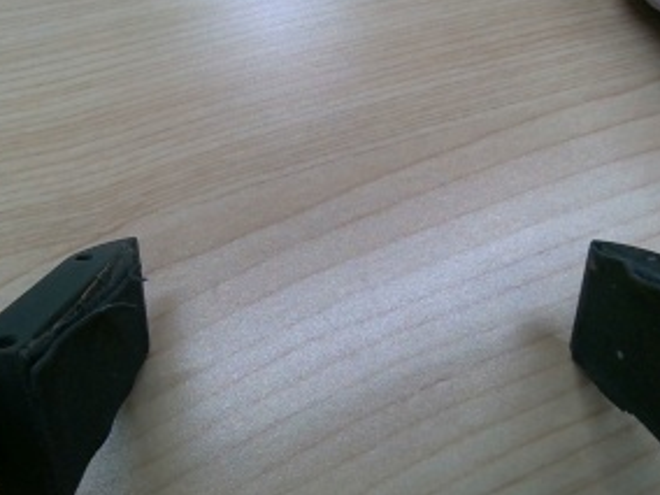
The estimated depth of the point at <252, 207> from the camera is 0.113 meters.
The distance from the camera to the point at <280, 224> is 0.112 meters.
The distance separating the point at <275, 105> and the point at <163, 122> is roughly 0.028 meters.
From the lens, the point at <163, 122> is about 0.124 meters away.
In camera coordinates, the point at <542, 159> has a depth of 0.122 meters.
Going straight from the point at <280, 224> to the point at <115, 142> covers 0.047 meters.
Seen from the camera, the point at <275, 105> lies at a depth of 0.127 meters.
